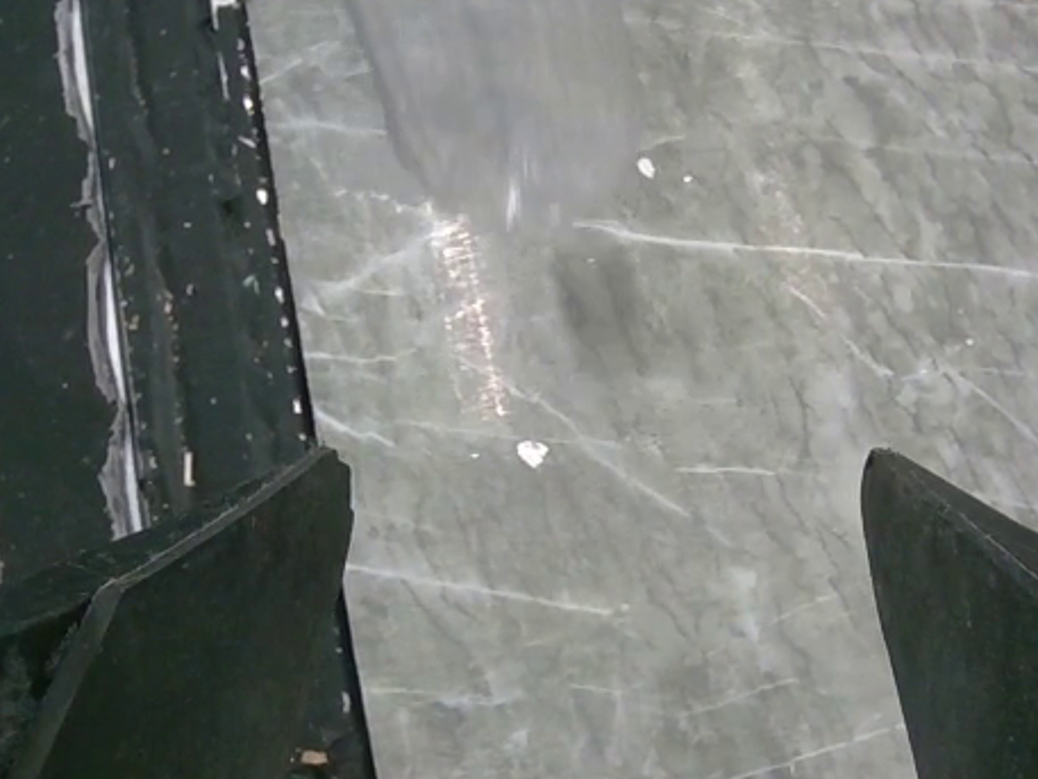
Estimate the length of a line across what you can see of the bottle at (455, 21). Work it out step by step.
Physical size ≈ 9.9 cm
Opposite edges: (360, 33), (619, 2)
Size in pixels = √((619 - 360)² + (33 - 2)²) = 261 px
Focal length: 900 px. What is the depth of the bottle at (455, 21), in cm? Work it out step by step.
Distance from the camera = focal length · physical size / size in pixels = 900 · 9.9 / 261 = 34.1 cm
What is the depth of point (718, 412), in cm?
29.6
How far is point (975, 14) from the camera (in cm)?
31.2
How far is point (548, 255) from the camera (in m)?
0.312
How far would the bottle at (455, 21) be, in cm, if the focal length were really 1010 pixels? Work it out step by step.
Distance from the camera = focal length · physical size / size in pixels = 1010 · 9.9 / 261 = 38.3 cm
